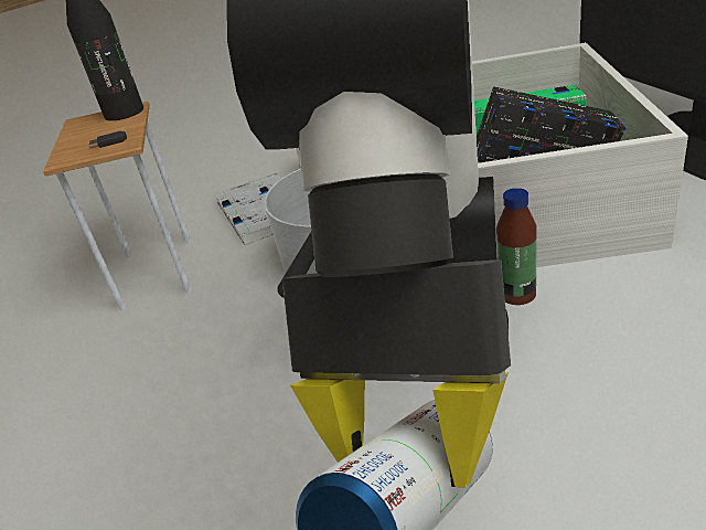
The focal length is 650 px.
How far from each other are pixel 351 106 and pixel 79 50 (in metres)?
0.748

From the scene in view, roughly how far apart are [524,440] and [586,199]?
346 mm

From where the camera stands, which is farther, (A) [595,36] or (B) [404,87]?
(A) [595,36]

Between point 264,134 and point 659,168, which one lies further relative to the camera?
point 659,168

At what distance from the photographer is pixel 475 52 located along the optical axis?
169.6 cm

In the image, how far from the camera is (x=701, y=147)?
109.6 cm

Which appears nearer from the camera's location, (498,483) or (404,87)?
(404,87)

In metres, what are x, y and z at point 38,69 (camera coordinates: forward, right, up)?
(2.283, -1.109, 0.690)

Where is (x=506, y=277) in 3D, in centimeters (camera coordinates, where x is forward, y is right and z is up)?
(83.9, 19.9, -1.6)

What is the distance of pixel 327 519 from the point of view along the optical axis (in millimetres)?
285

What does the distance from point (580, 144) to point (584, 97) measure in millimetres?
155

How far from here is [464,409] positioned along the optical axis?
0.991 feet

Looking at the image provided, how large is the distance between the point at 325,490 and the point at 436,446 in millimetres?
72

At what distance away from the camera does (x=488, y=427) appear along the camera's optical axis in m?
0.322

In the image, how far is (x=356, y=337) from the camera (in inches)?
13.04

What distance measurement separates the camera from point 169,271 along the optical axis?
106.3 centimetres

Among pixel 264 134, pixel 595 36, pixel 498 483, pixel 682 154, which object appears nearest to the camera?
pixel 264 134

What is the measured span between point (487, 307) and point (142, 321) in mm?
763

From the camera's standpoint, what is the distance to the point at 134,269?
3.553 ft

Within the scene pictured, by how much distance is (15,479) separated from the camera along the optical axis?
0.748 m

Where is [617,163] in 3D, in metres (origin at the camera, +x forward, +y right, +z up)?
(0.827, 0.337, 0.129)

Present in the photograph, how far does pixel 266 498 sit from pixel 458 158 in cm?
39.9

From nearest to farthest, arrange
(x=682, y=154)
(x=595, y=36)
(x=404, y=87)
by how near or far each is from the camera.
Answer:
(x=404, y=87)
(x=682, y=154)
(x=595, y=36)
